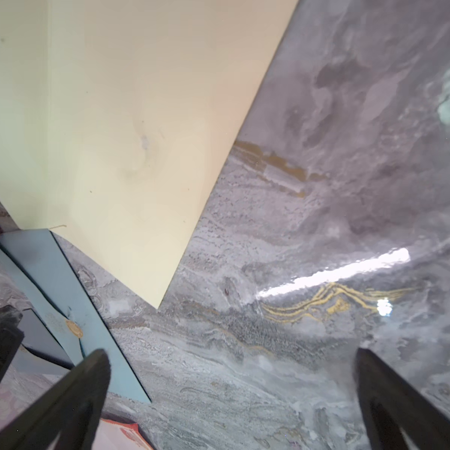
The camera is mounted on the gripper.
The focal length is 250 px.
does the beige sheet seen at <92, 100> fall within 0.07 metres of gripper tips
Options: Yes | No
No

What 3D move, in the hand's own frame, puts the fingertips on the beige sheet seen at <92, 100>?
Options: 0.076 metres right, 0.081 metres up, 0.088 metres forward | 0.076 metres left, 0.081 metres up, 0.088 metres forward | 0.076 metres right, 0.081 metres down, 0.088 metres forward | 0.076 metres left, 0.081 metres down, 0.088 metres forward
0.076 metres left, 0.081 metres up, 0.088 metres forward

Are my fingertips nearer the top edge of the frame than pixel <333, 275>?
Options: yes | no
no

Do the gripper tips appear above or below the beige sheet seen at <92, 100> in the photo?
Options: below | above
below

